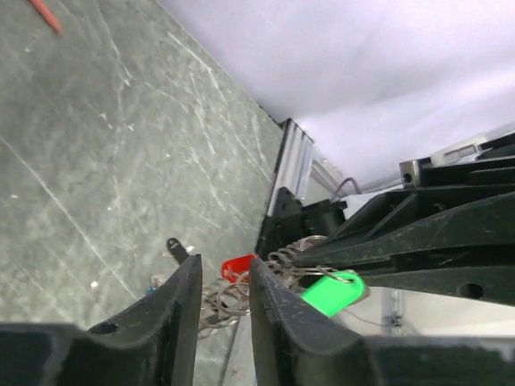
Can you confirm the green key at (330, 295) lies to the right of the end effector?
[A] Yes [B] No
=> [A] Yes
